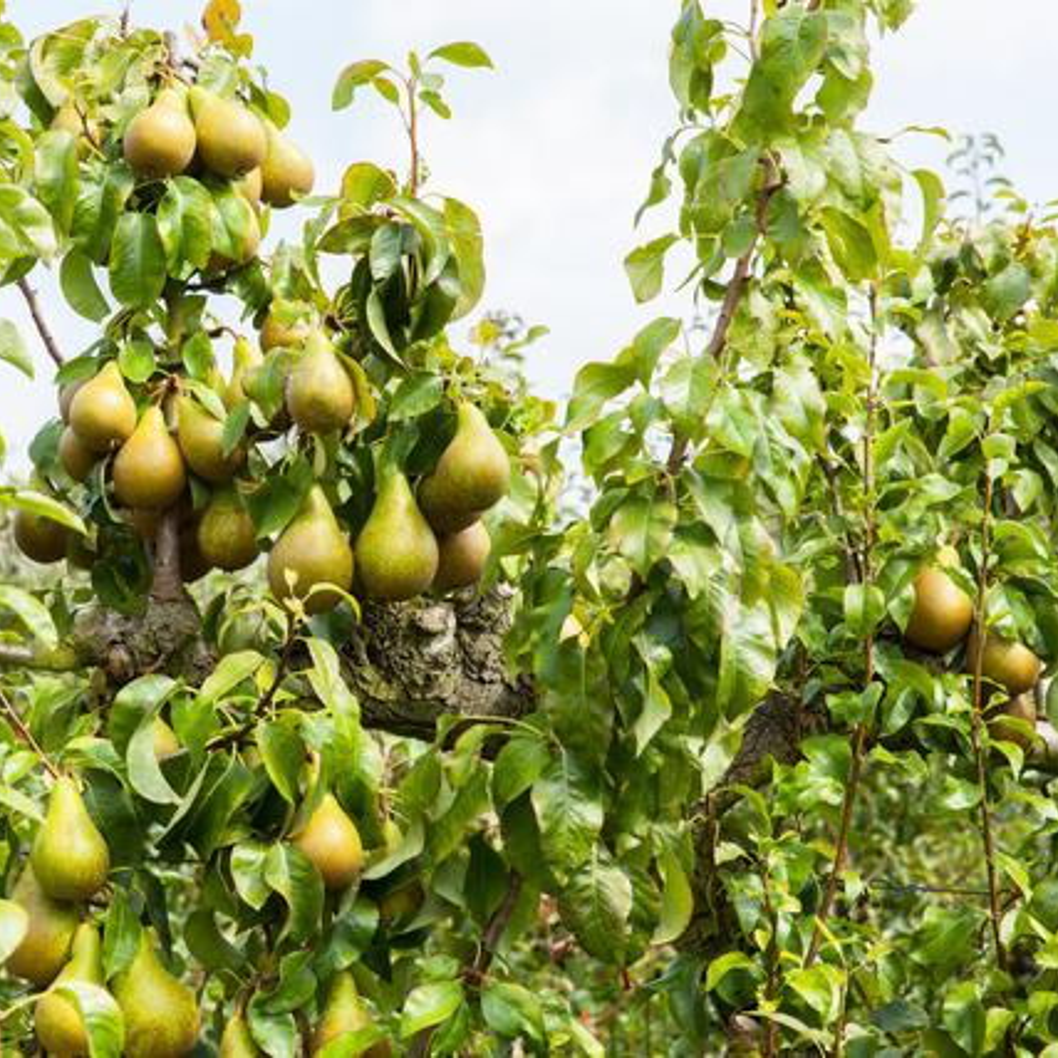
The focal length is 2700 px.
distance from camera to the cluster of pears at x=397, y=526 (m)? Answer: 2.16
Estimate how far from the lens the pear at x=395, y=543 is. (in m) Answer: 2.16
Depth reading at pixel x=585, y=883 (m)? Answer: 1.97
